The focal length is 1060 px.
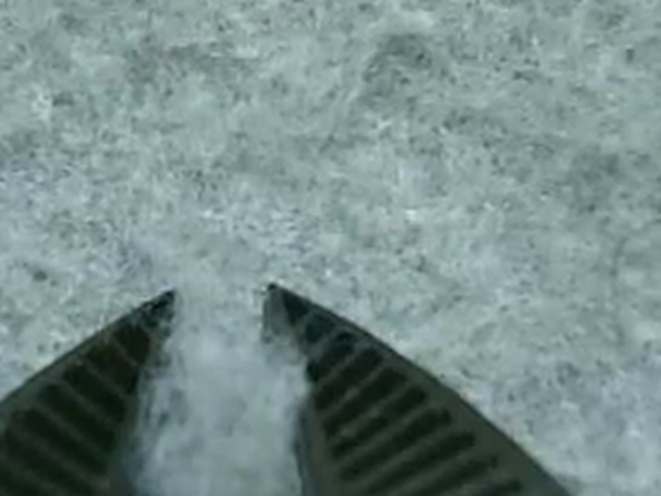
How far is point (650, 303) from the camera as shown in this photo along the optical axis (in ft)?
0.451

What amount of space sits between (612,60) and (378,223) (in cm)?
3.6

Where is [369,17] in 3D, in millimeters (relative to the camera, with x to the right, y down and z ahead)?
(5, -29, 135)

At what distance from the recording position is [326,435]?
109 millimetres

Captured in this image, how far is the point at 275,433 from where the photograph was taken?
0.135 m

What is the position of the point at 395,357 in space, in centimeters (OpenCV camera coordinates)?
(0.7, 1.2, 11.7)

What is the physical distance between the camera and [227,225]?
13.5 cm

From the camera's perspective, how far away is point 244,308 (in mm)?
135

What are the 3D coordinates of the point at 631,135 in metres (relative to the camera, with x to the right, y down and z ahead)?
(0.038, -0.014, 0.137)

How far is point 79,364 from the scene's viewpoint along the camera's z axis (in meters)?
0.114

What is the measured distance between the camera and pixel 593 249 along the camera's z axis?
137mm

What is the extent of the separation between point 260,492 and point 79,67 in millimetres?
58

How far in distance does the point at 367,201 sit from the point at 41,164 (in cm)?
4.2

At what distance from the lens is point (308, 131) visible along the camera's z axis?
0.443 ft

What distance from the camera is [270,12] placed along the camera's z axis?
13.5cm
